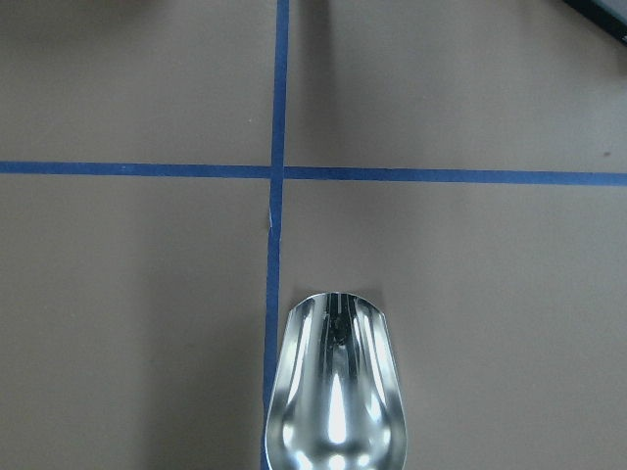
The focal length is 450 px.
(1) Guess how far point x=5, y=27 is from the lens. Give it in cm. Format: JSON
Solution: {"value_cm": 37.2}
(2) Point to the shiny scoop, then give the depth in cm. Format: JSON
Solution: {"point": [335, 393], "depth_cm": 32.7}
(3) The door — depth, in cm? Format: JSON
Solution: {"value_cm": null}
